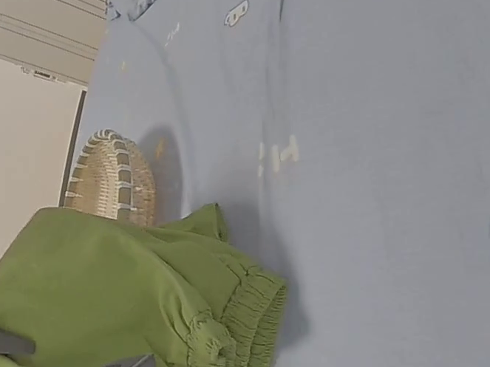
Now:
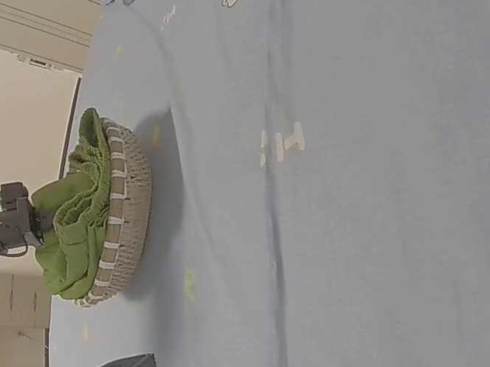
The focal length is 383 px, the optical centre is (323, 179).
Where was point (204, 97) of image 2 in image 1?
[206, 112]
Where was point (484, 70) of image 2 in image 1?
[461, 87]
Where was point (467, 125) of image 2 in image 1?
[445, 137]
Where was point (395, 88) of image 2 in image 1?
[381, 104]
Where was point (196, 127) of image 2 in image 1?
[198, 140]
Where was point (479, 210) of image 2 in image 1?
[455, 214]
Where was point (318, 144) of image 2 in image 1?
[311, 156]
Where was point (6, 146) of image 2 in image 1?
[9, 157]
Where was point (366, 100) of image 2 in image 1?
[355, 115]
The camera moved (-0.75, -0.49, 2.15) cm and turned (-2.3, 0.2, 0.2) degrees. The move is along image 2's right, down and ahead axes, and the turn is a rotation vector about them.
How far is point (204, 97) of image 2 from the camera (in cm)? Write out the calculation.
In image 1: (206, 112)
Lens distortion: too large to triangulate
Depth ≈ 44.4 cm
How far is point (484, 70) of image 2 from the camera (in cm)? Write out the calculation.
In image 1: (461, 87)
Lens distortion: too large to triangulate
Depth ≈ 21.4 cm
